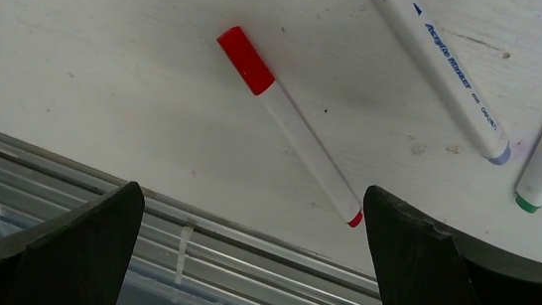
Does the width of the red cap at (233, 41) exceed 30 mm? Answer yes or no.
no
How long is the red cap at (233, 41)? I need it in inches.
~1.2 in
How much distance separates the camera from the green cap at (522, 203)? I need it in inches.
~7.1 in
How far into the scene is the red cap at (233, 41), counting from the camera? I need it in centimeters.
~17.1 cm
